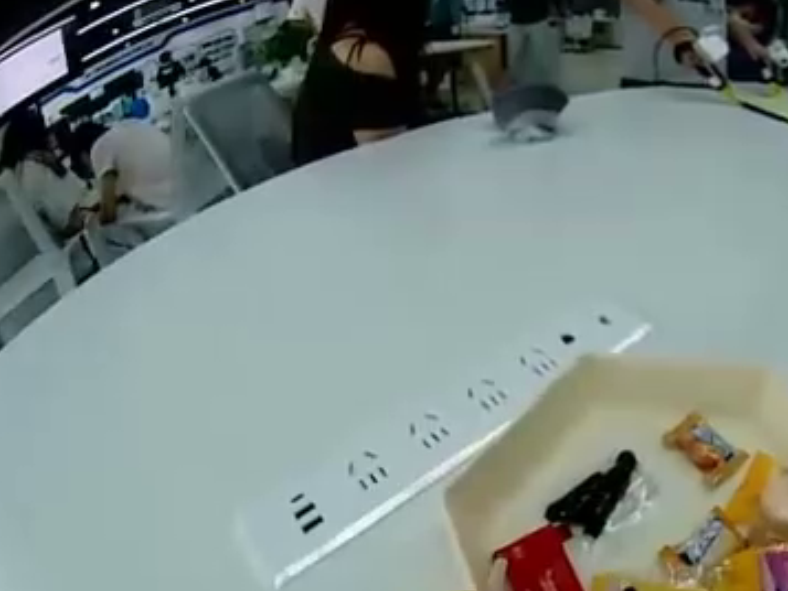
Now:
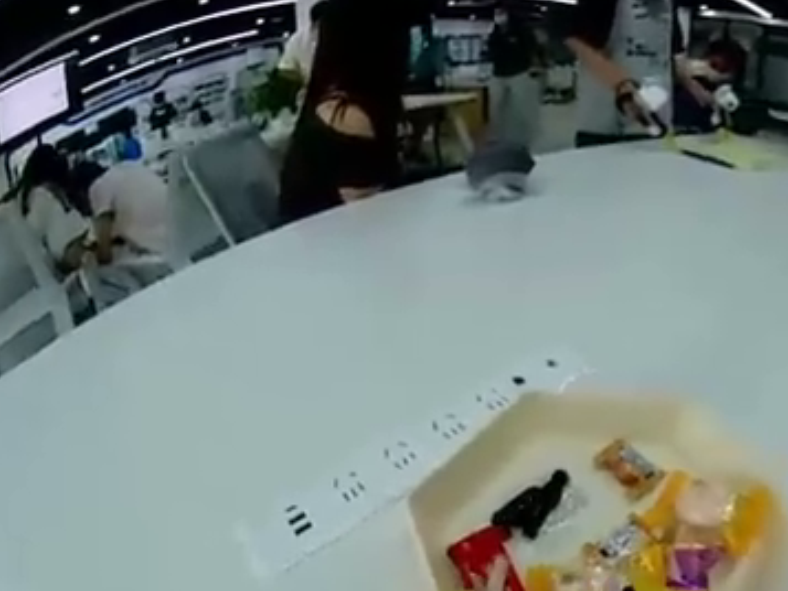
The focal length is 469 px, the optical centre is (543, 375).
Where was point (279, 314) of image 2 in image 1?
[287, 264]
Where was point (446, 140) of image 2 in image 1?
[464, 88]
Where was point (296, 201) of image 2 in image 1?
[309, 146]
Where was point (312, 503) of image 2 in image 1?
[322, 492]
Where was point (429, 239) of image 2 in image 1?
[455, 180]
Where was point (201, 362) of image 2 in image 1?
[200, 322]
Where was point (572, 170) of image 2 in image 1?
[607, 114]
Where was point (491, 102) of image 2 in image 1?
[509, 49]
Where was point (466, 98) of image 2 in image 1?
[484, 44]
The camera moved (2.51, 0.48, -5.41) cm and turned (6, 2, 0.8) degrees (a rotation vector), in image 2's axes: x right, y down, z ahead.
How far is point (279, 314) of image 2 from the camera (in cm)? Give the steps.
In image 1: (287, 264)
Lens distortion: too large to triangulate
Estimated depth ≈ 45.7 cm
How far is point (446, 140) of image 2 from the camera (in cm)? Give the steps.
In image 1: (464, 88)
Lens distortion: too large to triangulate
Estimated depth ≈ 334.1 cm
